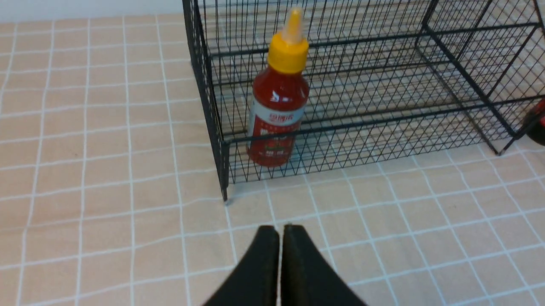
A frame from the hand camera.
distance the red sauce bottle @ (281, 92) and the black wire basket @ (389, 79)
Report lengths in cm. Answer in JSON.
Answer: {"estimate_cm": 29.8}
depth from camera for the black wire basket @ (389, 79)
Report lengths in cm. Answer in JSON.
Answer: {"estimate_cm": 56.7}
